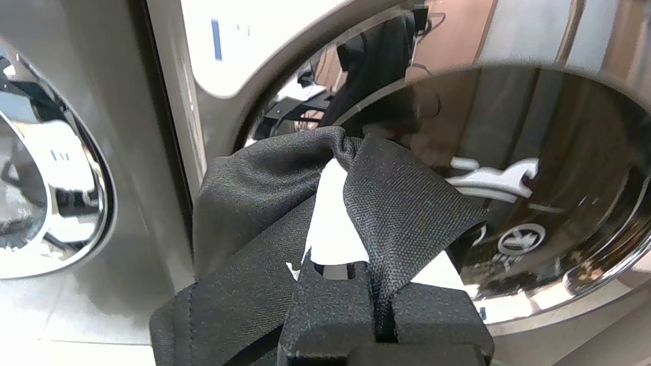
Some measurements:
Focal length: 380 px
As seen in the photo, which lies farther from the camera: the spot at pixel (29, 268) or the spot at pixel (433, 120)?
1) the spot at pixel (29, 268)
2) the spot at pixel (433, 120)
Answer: 1
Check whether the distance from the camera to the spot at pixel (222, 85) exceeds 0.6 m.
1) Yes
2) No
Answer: 2
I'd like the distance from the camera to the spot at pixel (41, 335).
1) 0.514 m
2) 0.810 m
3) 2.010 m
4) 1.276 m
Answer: 2
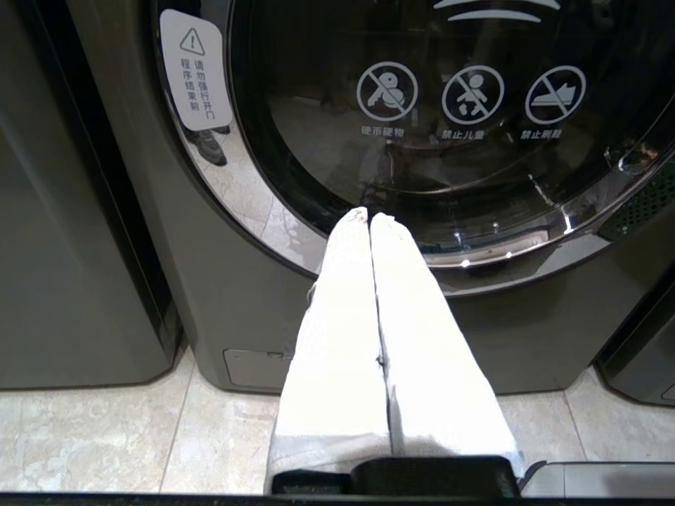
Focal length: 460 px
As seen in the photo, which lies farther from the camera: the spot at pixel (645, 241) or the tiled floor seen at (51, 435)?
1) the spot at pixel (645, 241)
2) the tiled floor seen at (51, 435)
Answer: 2
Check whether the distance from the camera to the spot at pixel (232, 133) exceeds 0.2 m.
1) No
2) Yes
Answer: 2
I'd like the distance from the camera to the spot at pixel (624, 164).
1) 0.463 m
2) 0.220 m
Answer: 1
